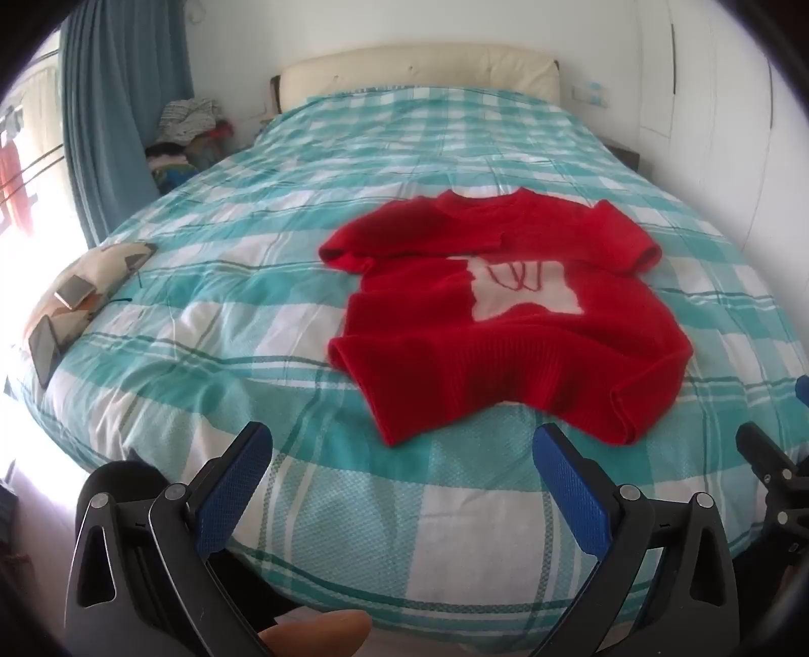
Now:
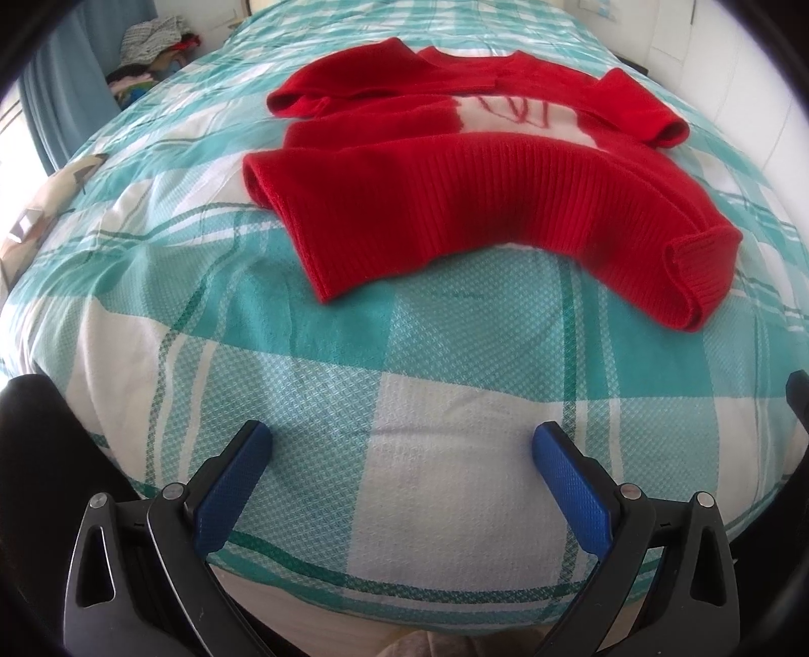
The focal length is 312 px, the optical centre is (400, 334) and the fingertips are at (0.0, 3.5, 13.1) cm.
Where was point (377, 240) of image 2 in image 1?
[422, 408]
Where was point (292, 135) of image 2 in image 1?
[352, 308]
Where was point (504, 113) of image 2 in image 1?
[507, 282]
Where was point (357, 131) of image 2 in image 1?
[400, 307]
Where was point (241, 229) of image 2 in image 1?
[321, 384]
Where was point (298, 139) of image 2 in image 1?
[357, 313]
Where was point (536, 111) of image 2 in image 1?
[532, 273]
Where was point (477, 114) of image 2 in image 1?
[486, 286]
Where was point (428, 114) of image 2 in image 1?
[450, 292]
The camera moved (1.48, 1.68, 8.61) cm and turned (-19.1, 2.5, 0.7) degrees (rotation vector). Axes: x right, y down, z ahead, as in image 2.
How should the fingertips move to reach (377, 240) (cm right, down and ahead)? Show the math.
Match in image 1: (422, 408)
Lens distortion: too large to triangulate
Depth ≈ 12.3 cm
Right of the camera = (x - centre x) · depth / focal length = (377 - 400) · 12.3 / 312 = -0.9 cm
Down from the camera = (y - centre y) · depth / focal length = (240 - 334) · 12.3 / 312 = -3.7 cm
Offset = (right, down, depth) - fingertips = (-0.9, -3.7, 12.3) - (0.0, 3.5, 13.1) = (-0.9, -7.2, -0.8) cm
Would closing now pinch that exact spot? no
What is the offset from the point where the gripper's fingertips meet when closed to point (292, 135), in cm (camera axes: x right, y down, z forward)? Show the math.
Match in image 1: (352, 308)
Lens distortion: too large to triangulate
Depth ≈ 16.5 cm
Right of the camera ≈ -7.1 cm
Down from the camera ≈ -13.1 cm
Offset = (right, down, depth) - fingertips = (-7.1, -13.1, 16.5) - (0.0, 3.5, 13.1) = (-7.1, -16.6, 3.4) cm
Would closing now pinch that exact spot? no
